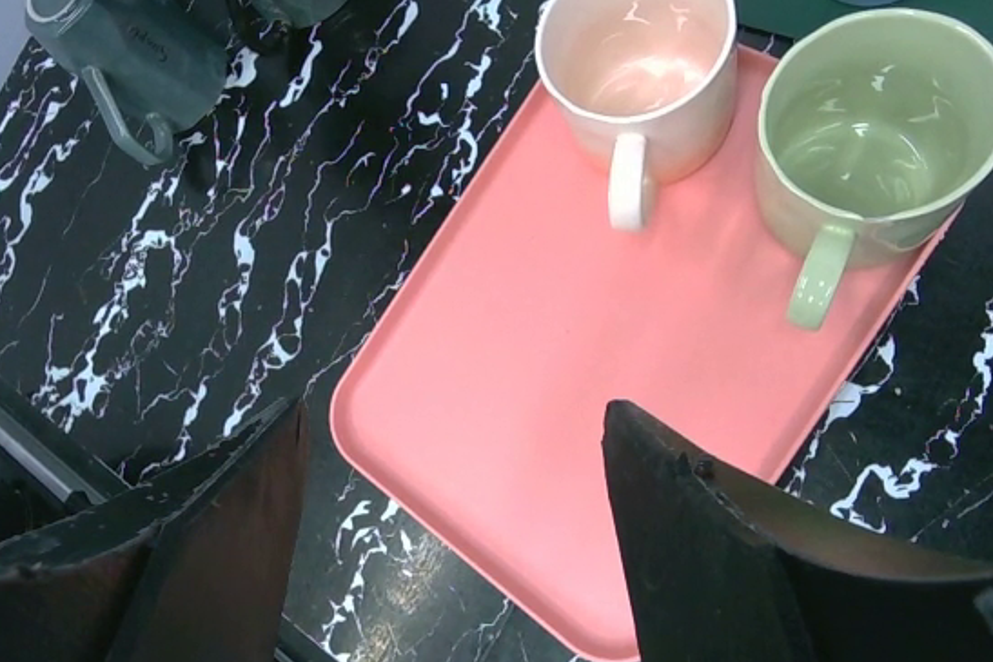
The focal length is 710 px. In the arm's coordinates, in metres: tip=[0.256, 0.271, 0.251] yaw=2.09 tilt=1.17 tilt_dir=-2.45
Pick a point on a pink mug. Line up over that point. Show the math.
Pink mug: pixel (639, 51)
Spot straight below the gripper: (629, 474)
Gap right in the image ≈ 0.025 m
Gap up in the image ≈ 0.224 m
Image right, in the arm's axes = (cos(yaw), sin(yaw)) = (cos(2.09), sin(2.09)) = (-0.496, 0.868)
Image up, in the arm's axes = (-sin(yaw), cos(yaw)) = (-0.868, -0.496)
Move = gap right × image right + gap up × image up = 0.025 × (-0.496, 0.868) + 0.224 × (-0.868, -0.496) = (-0.207, -0.089) m
Target = tip + move = (0.256, 0.271) + (-0.207, -0.089) = (0.049, 0.182) m
Distance to move = √((-0.207)² + (-0.089)²) = 0.225 m
Lined up to begin with (within 0.02 m)? 0.225 ≥ 0.02, so no
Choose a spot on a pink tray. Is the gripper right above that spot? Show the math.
Pink tray: pixel (547, 423)
Spot straight below the gripper: (629, 474)
Gap right in the image ≈ -0.041 m
Gap up in the image ≈ 0.028 m
Image right, in the arm's axes = (cos(yaw), sin(yaw)) = (cos(2.09), sin(2.09)) = (-0.496, 0.868)
Image up, in the arm's axes = (-sin(yaw), cos(yaw)) = (-0.868, -0.496)
Move = gap right × image right + gap up × image up = -0.041 × (-0.496, 0.868) + 0.028 × (-0.868, -0.496) = (-0.004, -0.049) m
Target = tip + move = (0.256, 0.271) + (-0.004, -0.049) = (0.252, 0.222) m
Distance to move = √((-0.004)² + (-0.049)²) = 0.049 m
Lined up (within 0.02 m)? 0.049 ≥ 0.02, so no
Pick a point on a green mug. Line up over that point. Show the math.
Green mug: pixel (865, 118)
Spot straight below the gripper: (629, 474)
Gap right in the image ≈ 0.126 m
Gap up in the image ≈ 0.160 m
Image right, in the arm's axes = (cos(yaw), sin(yaw)) = (cos(2.09), sin(2.09)) = (-0.496, 0.868)
Image up, in the arm's axes = (-sin(yaw), cos(yaw)) = (-0.868, -0.496)
Move = gap right × image right + gap up × image up = 0.126 × (-0.496, 0.868) + 0.160 × (-0.868, -0.496) = (-0.201, 0.030) m
Target = tip + move = (0.256, 0.271) + (-0.201, 0.030) = (0.055, 0.301) m
Distance to move = √((-0.201)² + 0.030²) = 0.203 m
Lined up to begin with (within 0.02 m)? 0.203 ≥ 0.02, so no
